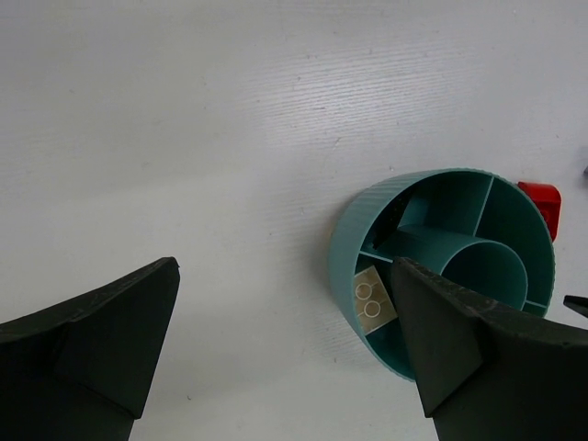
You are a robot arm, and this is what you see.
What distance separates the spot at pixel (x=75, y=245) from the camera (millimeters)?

285 mm

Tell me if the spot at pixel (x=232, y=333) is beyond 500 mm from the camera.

no

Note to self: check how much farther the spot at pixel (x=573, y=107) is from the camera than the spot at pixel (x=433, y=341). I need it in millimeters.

237 mm

